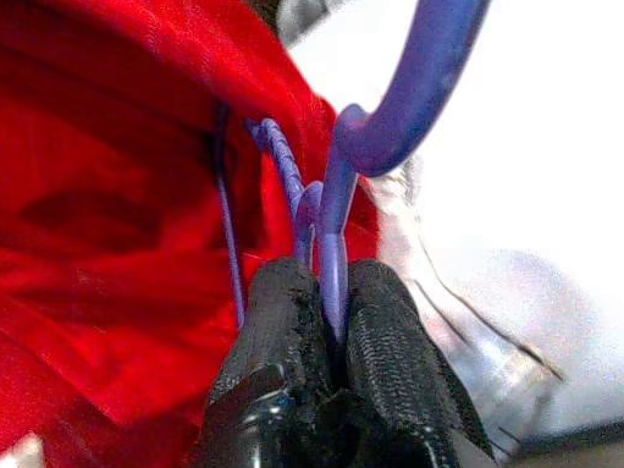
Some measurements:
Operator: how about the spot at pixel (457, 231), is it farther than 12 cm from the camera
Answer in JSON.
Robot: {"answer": true}
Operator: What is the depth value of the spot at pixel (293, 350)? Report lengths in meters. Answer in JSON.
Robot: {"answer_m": 0.064}
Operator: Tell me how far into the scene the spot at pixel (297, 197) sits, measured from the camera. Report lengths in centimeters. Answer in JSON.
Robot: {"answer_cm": 11.3}
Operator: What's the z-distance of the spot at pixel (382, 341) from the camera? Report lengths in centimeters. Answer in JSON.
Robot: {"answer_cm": 6.8}
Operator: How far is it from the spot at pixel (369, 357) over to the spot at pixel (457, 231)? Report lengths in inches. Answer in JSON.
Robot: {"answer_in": 7.6}
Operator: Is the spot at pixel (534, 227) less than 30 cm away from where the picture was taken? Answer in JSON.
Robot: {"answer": true}
